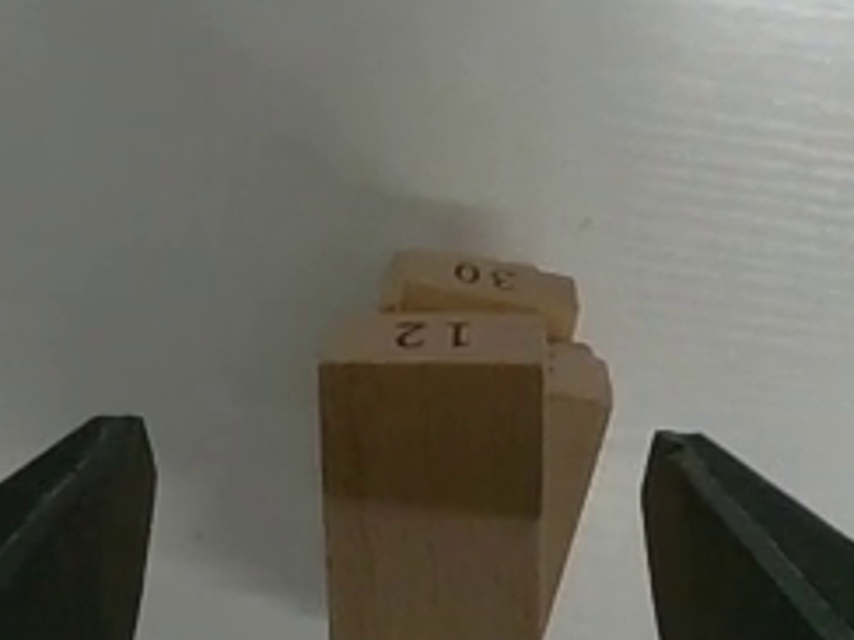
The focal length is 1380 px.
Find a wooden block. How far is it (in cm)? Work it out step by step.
Pixel: (435, 400)
Endpoints: (330, 610), (540, 610)
Apparent size = 540 - 330 = 210 px
Real size ≈ 2.4 cm
Distance = focal length · real size / apparent size = 1380 · 2.4 / 210 = 15.8 cm
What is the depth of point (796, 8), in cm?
21.9
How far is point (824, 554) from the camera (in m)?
0.102
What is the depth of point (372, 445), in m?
0.150
